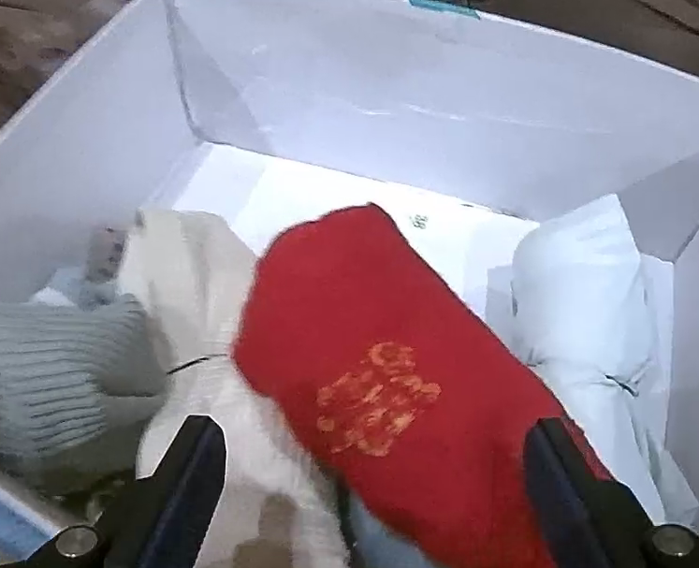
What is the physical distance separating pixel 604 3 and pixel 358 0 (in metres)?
0.147

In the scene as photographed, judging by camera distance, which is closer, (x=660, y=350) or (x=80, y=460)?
(x=80, y=460)

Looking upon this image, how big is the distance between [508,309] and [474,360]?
0.128m

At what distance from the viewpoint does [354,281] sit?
15.5 cm

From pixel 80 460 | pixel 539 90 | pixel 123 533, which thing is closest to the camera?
pixel 123 533

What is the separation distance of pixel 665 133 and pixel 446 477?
0.185 meters

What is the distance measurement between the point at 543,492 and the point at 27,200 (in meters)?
0.214

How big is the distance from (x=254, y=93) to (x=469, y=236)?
0.135 meters

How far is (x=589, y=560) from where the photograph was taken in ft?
0.243

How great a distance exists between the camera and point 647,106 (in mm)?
215

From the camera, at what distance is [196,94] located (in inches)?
11.94

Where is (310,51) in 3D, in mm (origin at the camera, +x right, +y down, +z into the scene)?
(-19, -110, 259)

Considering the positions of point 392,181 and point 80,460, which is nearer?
point 80,460

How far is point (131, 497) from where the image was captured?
0.279ft

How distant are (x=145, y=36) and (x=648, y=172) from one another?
24.9 centimetres

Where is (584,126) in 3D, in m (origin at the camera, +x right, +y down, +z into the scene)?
(0.105, -0.070, 0.236)

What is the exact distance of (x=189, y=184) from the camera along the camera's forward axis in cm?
31.8

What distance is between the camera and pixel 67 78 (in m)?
0.208

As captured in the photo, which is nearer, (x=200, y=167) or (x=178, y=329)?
(x=178, y=329)

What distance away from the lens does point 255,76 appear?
0.281m

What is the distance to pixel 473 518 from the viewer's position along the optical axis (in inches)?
4.87

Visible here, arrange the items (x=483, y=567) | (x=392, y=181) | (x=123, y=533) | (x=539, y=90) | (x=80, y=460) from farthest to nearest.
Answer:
1. (x=392, y=181)
2. (x=539, y=90)
3. (x=80, y=460)
4. (x=483, y=567)
5. (x=123, y=533)

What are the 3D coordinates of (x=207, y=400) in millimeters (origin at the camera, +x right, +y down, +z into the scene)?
(-47, 38, 183)
